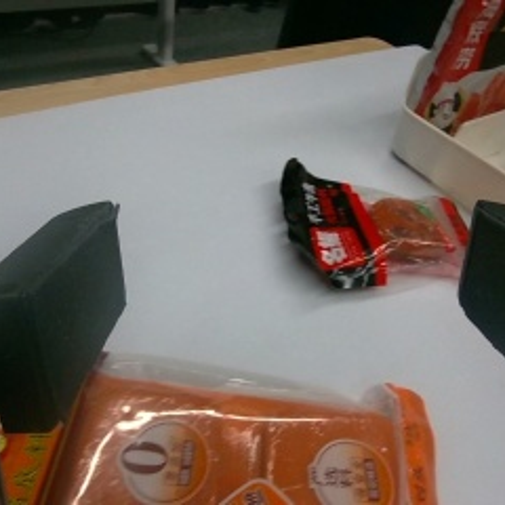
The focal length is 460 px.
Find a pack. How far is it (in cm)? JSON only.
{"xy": [240, 453], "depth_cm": 19.7}
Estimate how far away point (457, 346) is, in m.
0.288
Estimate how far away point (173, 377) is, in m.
0.237
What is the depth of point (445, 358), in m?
0.279
